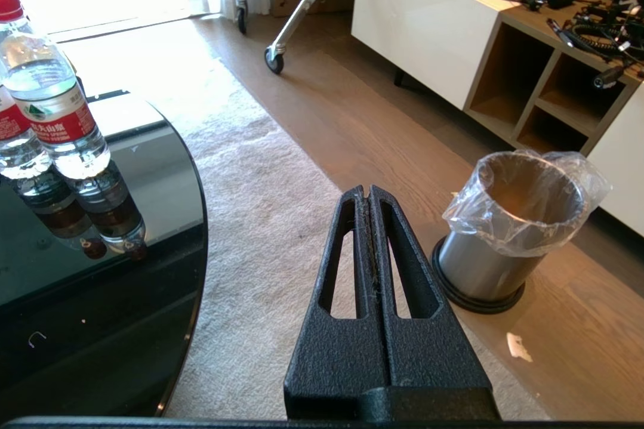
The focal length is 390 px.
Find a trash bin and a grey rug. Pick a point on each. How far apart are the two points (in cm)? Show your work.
Trash bin: at (530, 197), depth ≈ 82.8 cm
Grey rug: at (273, 195), depth ≈ 109.6 cm
Offset in the image plane ≈ 58.9 cm
Depth offset = 109.6 − 82.8 = 26.8 cm
Straight-line distance = √(offset in the image plane² + depth offset²) = √(58.9² + 26.8²) = 64.7 cm
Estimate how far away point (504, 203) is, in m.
0.864
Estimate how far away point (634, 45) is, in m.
0.844
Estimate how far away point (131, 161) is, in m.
0.518
